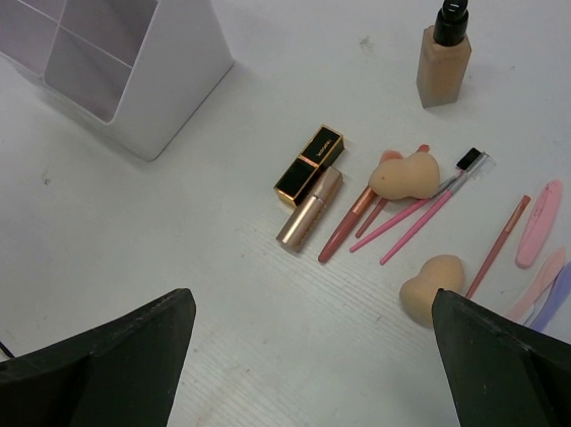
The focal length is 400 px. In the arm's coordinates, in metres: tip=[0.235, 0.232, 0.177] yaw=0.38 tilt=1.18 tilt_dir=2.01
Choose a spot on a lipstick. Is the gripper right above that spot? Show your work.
Lipstick: pixel (301, 222)
Spot straight below the gripper: (346, 337)
Error right in the picture ≈ -0.033 m
Error up in the picture ≈ 0.093 m
Picture right, in the arm's axes = (cos(yaw), sin(yaw)) = (cos(0.38), sin(0.38)) = (0.929, 0.371)
Picture up, in the arm's axes = (-sin(yaw), cos(yaw)) = (-0.371, 0.929)
Move = error right × picture right + error up × picture up = -0.033 × (0.929, 0.371) + 0.093 × (-0.371, 0.929) = (-0.065, 0.074) m
Goal = tip + move = (0.235, 0.232) + (-0.065, 0.074) = (0.170, 0.306) m
Distance to move = √((-0.065)² + 0.074²) = 0.098 m
Lined up (within 0.02 m)? 0.098 ≥ 0.02, so no
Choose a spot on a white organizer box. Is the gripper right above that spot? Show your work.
White organizer box: pixel (136, 65)
Spot straight below the gripper: (346, 337)
Error right in the picture ≈ -0.152 m
Error up in the picture ≈ 0.205 m
Picture right, in the arm's axes = (cos(yaw), sin(yaw)) = (cos(0.38), sin(0.38)) = (0.929, 0.371)
Picture up, in the arm's axes = (-sin(yaw), cos(yaw)) = (-0.371, 0.929)
Move = error right × picture right + error up × picture up = -0.152 × (0.929, 0.371) + 0.205 × (-0.371, 0.929) = (-0.217, 0.134) m
Goal = tip + move = (0.235, 0.232) + (-0.217, 0.134) = (0.018, 0.366) m
Distance to move = √((-0.217)² + 0.134²) = 0.255 m
Lined up (within 0.02 m)? 0.255 ≥ 0.02, so no
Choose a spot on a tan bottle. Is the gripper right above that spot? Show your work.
Tan bottle: pixel (446, 51)
Spot straight below the gripper: (346, 337)
Error right in the picture ≈ 0.088 m
Error up in the picture ≈ 0.207 m
Picture right, in the arm's axes = (cos(yaw), sin(yaw)) = (cos(0.38), sin(0.38)) = (0.929, 0.371)
Picture up, in the arm's axes = (-sin(yaw), cos(yaw)) = (-0.371, 0.929)
Move = error right × picture right + error up × picture up = 0.088 × (0.929, 0.371) + 0.207 × (-0.371, 0.929) = (0.005, 0.225) m
Goal = tip + move = (0.235, 0.232) + (0.005, 0.225) = (0.240, 0.457) m
Distance to move = √(0.005² + 0.225²) = 0.225 m
Lined up (within 0.02 m)? 0.225 ≥ 0.02, so no
